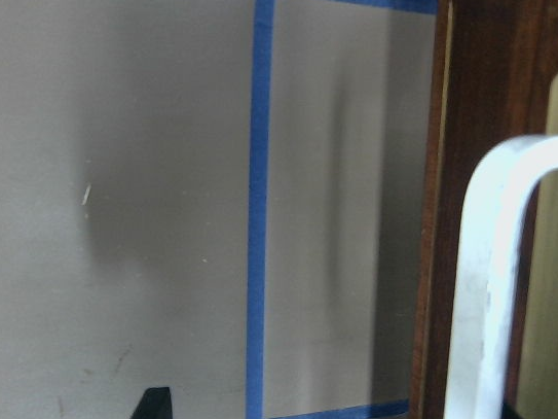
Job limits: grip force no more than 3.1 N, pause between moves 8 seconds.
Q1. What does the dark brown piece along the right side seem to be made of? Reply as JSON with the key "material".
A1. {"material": "wood"}

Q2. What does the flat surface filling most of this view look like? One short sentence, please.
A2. It is a plain grey surface with a few scuffs and blue lines marked on it.

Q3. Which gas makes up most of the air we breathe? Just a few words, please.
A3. Nitrogen

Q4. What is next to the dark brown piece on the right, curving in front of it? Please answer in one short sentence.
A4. A white, curved handle-like piece is in front of the dark brown piece.

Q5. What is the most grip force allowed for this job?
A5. 3.1 N

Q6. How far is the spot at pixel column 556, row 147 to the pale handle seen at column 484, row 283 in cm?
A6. 4.9

